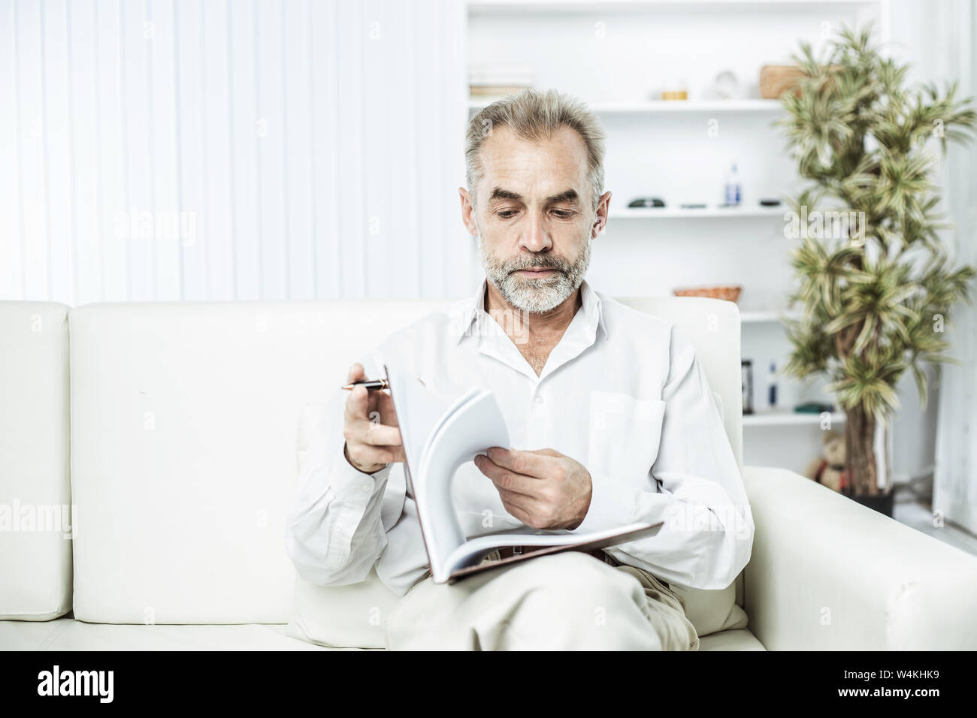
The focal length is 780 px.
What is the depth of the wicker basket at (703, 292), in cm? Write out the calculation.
Edge pixels: (673, 293), (741, 293)
Actual size ≈ 28.0 cm
Size in the image = 741 - 673 = 68 px
Depth = focal length × actual size / size in the image = 780 × 28.0 / 68 = 321.2 cm
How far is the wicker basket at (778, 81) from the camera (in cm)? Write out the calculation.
Edge pixels: (759, 77), (803, 77)
Actual size ≈ 18.2 cm
Size in the image = 803 - 759 = 44 px
Depth = focal length × actual size / size in the image = 780 × 18.2 / 44 = 322.6 cm
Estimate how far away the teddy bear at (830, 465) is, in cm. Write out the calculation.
Edge pixels: (834, 431), (834, 491)
Actual size ≈ 25.0 cm
Size in the image = 491 - 431 = 60 px
Depth = focal length × actual size / size in the image = 780 × 25.0 / 60 = 325.0 cm
